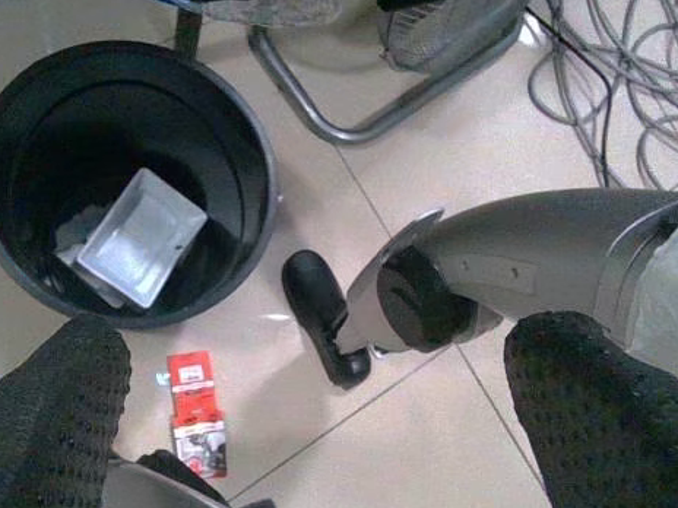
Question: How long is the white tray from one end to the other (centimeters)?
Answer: approximately 13.7 cm

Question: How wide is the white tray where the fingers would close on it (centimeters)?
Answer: approximately 9.5 cm

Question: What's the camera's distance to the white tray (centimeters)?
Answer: approximately 68.5 cm

